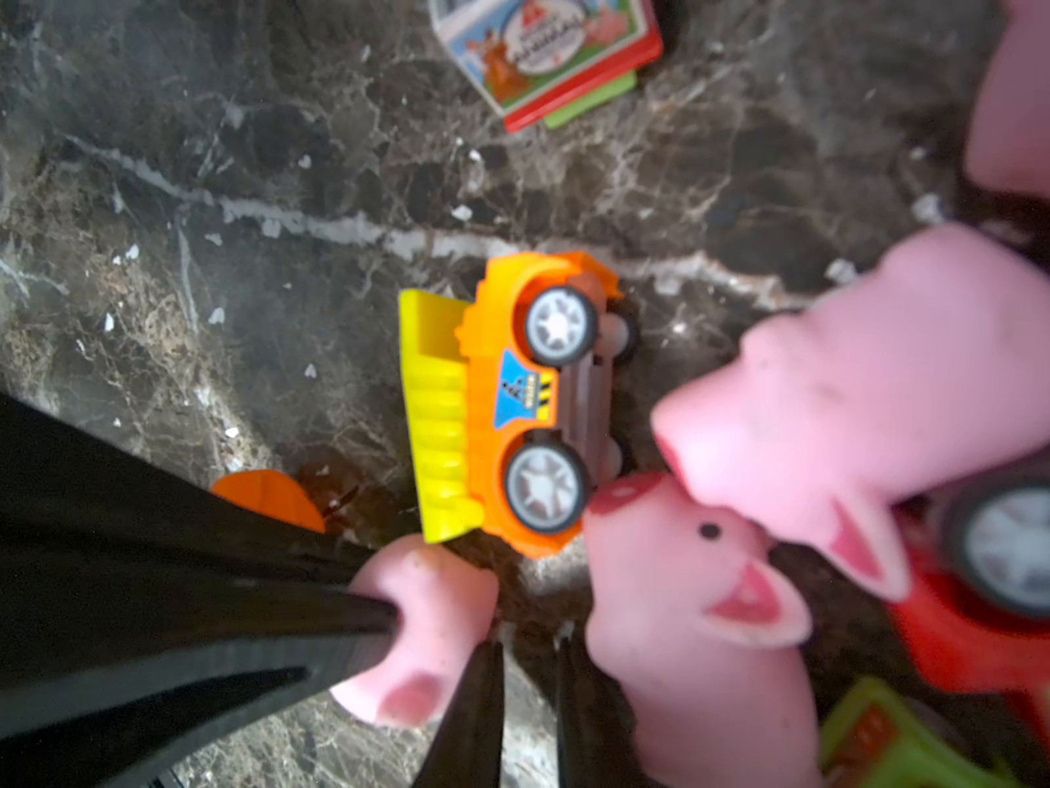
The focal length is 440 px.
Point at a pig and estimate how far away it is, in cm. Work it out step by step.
Position in the image: (433, 615)
Edges: (362, 720), (449, 552)
Size in pixels = √((449 − 362)² + (720 − 552)²) = 189 px
Physical size ≈ 3.7 cm
Depth = focal length × physical size ÷ size in pixels = 440 × 3.7 ÷ 189 = 8.6 cm
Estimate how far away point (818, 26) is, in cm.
7.2
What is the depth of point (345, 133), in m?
0.115
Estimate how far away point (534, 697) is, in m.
0.073
